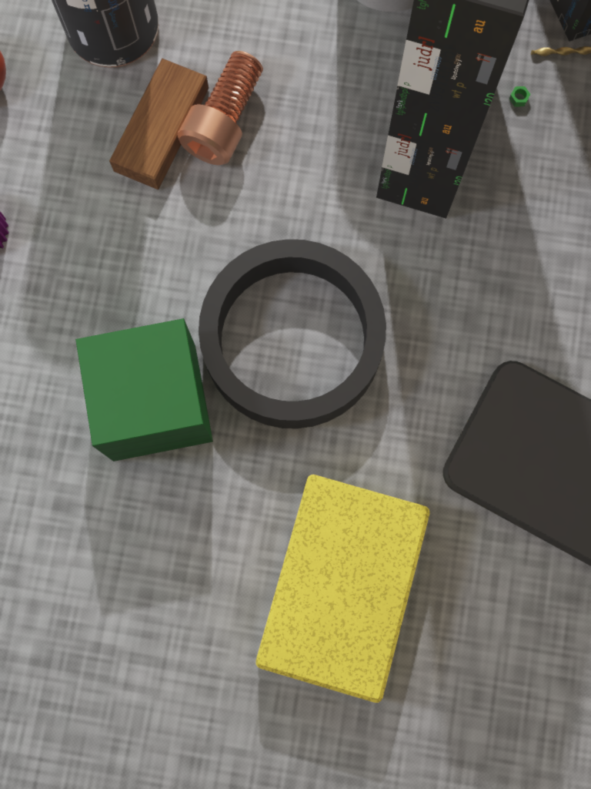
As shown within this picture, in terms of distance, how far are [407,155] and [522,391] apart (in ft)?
0.439

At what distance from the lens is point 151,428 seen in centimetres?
44.8

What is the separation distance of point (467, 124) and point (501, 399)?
0.475 feet

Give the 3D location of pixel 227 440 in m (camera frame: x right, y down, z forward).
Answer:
(-0.036, 0.024, 0.500)

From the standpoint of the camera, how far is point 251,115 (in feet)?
1.765

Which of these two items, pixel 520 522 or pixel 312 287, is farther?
pixel 312 287

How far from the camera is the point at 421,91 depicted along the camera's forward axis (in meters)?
0.409

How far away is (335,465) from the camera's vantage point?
1.631ft

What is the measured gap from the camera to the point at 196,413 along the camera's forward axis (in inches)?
17.70

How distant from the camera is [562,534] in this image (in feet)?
1.578

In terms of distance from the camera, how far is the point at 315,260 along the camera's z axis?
49.5 cm

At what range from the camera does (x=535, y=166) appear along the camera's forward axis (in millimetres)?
531

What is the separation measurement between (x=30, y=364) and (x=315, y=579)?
0.622 feet

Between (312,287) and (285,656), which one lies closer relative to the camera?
(285,656)

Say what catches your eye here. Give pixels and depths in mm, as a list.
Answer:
- cube [143,391]: 452 mm

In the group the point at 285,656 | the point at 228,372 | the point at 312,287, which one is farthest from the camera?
the point at 312,287

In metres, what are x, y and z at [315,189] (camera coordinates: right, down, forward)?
(0.011, -0.113, 0.529)

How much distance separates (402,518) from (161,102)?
25.9cm
